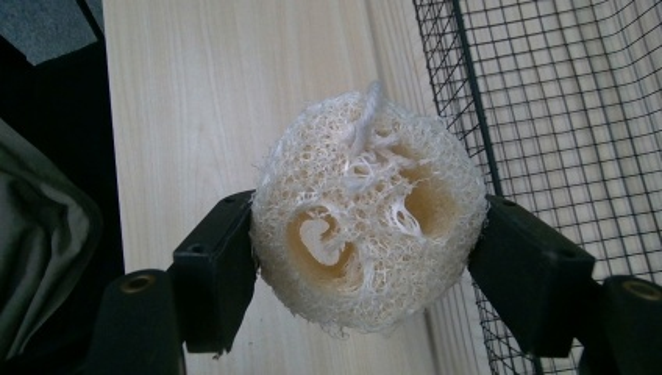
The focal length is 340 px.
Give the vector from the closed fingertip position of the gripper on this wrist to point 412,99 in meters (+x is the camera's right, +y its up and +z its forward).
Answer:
(0.053, 0.072, 0.141)

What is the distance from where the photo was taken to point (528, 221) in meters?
0.076

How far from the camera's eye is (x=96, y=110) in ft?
1.159

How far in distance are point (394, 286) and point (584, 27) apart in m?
0.288

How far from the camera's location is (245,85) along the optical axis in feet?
0.859

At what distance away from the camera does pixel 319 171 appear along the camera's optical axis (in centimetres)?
7.0

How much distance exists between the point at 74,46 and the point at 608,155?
43.57 inches

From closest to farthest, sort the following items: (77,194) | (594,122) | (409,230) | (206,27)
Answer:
(409,230), (594,122), (206,27), (77,194)

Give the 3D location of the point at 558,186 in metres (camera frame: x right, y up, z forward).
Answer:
(0.161, 0.000, 0.238)

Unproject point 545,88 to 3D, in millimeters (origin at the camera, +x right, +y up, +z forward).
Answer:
(158, 73, 247)

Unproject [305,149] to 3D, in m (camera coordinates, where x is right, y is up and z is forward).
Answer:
(-0.005, 0.008, 0.070)

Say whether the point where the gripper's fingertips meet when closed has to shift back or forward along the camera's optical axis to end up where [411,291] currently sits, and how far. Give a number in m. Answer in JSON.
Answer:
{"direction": "back", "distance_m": 0.038}

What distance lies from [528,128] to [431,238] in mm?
216

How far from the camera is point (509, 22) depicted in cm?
25.6

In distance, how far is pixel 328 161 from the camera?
0.070 meters

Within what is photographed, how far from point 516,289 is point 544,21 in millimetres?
264

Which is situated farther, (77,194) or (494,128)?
(77,194)

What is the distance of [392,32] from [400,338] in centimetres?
22.5

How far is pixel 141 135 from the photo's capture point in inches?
10.28

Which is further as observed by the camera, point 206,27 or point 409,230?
point 206,27

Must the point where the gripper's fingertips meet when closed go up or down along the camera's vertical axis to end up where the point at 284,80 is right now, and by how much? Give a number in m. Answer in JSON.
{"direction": "up", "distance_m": 0.089}

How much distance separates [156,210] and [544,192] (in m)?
0.281

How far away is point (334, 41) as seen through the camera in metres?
0.263

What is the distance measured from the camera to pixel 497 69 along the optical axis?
0.825ft

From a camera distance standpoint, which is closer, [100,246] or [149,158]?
[149,158]

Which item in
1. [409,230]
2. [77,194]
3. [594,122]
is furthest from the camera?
[77,194]

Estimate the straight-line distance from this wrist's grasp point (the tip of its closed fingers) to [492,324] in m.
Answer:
0.178
